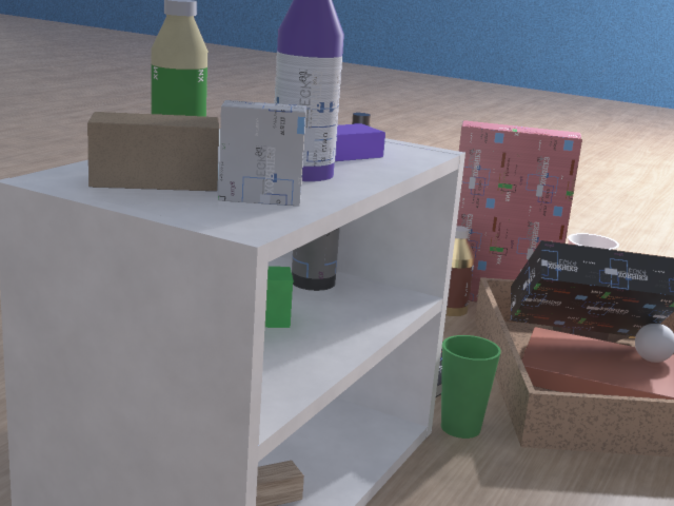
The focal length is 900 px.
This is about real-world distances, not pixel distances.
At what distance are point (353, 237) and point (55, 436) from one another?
43.6 centimetres

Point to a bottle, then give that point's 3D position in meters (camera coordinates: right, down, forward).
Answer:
(179,63), at (-0.149, -0.179, 0.848)

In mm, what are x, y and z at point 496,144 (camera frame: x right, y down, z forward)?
(263, -178, 1478)

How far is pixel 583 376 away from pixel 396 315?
38.5cm

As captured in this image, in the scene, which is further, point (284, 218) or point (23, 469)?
point (23, 469)

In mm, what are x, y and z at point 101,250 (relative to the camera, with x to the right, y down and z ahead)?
(-191, -2, 726)

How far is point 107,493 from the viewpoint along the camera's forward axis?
79.9 cm

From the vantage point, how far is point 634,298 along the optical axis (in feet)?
4.08

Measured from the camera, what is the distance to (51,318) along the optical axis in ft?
2.54

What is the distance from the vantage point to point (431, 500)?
99.3 cm

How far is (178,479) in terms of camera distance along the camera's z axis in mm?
752

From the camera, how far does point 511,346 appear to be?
1.22 metres

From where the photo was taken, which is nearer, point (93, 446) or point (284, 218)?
point (284, 218)

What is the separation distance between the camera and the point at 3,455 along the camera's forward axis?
1014mm

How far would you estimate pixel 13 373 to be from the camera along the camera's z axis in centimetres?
81.9

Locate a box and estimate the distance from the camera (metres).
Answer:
(261, 153), 0.746 metres

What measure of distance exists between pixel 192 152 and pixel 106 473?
0.29m

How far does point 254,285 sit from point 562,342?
0.81 meters
